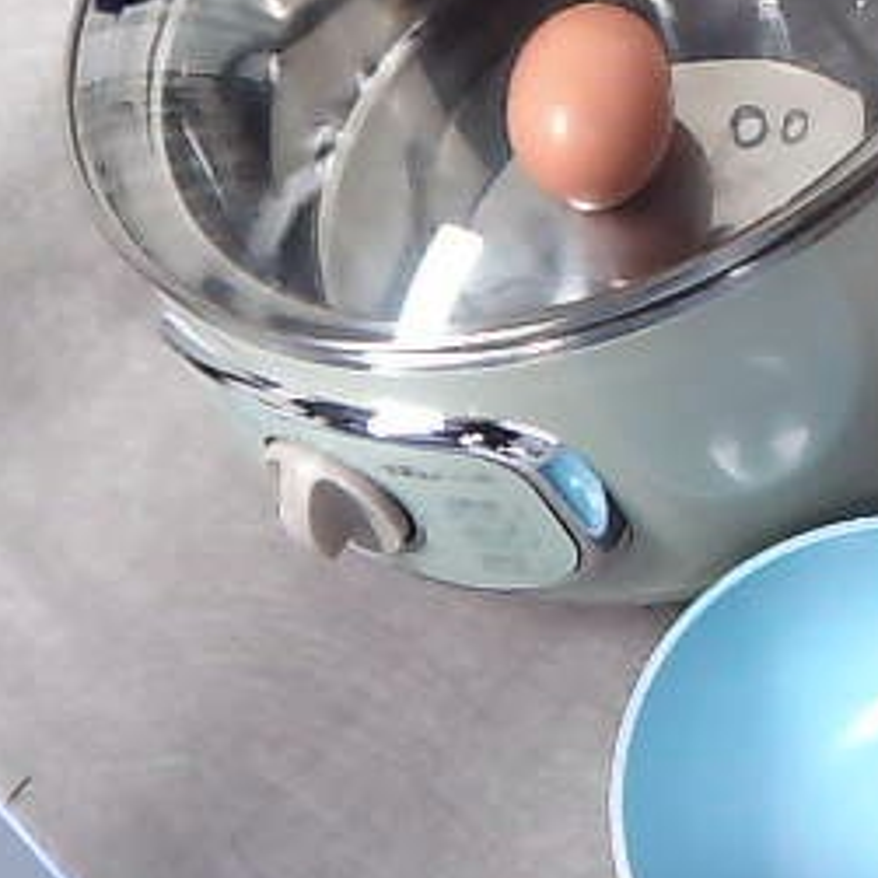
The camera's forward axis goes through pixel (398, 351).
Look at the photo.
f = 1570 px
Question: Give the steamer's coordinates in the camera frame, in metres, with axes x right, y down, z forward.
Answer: (0.084, 0.001, 0.311)

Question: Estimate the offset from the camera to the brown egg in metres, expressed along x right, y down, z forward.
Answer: (0.047, -0.062, 0.383)

